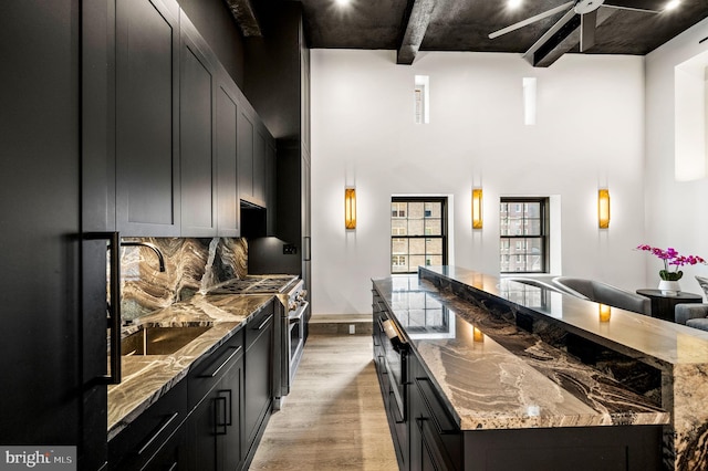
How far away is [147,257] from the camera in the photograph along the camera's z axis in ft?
7.05

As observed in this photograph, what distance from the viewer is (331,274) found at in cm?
533

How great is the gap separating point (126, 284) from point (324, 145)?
151 inches

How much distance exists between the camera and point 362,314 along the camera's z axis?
531cm

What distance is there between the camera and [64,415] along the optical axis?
65cm

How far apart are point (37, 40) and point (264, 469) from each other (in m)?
2.29

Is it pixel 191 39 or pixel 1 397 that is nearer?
pixel 1 397

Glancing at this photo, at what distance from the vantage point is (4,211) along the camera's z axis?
1.76 feet

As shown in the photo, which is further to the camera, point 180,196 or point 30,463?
point 180,196

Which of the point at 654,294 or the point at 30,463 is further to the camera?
the point at 654,294

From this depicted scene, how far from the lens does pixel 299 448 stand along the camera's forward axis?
228 centimetres

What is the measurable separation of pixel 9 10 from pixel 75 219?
35 cm

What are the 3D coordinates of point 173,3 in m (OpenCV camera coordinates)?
(-0.92, -1.18, 1.75)

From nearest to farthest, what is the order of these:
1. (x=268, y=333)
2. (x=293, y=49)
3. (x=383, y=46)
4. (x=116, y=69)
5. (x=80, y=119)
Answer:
1. (x=80, y=119)
2. (x=116, y=69)
3. (x=268, y=333)
4. (x=293, y=49)
5. (x=383, y=46)

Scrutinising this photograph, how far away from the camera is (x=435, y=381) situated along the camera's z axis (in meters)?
1.13

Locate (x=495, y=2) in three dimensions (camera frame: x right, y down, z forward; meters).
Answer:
(1.73, -2.85, 4.20)

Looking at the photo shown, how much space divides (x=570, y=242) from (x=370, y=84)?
4078mm

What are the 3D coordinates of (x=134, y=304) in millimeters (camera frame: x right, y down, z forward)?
(-1274, 401, 1990)

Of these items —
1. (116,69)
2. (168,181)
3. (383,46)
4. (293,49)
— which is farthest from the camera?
(383,46)

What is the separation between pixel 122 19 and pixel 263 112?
3096 mm

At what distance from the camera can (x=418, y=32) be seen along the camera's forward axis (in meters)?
4.50

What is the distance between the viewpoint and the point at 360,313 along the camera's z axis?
5.35 m

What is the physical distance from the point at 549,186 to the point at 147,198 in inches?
226
